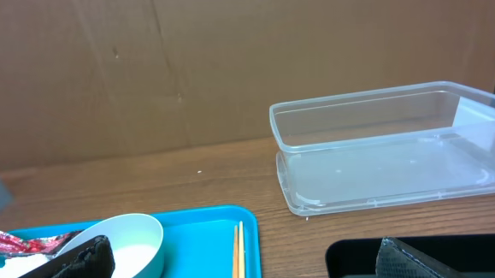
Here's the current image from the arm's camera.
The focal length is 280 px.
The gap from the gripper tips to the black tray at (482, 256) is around 283 mm.
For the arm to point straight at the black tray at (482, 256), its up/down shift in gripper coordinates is 126 mm down.
